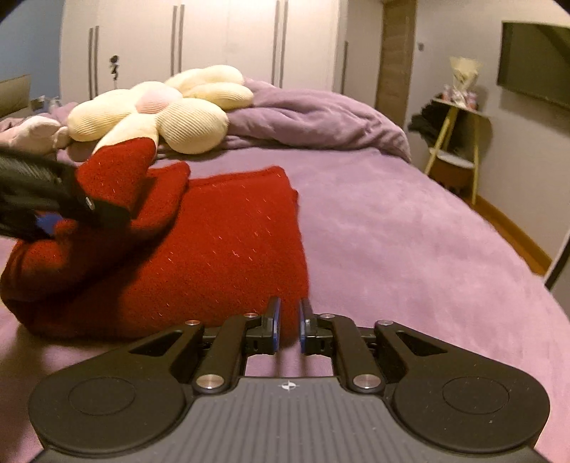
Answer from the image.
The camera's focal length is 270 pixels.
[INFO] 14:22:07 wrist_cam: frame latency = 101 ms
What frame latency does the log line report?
The log line reports a frame latency of 101 ms.
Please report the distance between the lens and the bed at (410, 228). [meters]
Approximately 0.319 m.
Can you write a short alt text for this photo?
A wrist-camera view of a black gripper over a purple bed, with reddish-orange fabric and pale yellow cushions.
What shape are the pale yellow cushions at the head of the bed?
Flower-shaped, with rounded petals
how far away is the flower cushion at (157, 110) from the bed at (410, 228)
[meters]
Approximately 0.648 m.
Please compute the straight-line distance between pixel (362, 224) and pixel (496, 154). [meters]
Approximately 1.926 m.
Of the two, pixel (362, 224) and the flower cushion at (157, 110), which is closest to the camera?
Pixel (362, 224).
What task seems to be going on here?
The gripper seems to be handling a reddish-orange cloth or garment on a bed, perhaps to fold it.
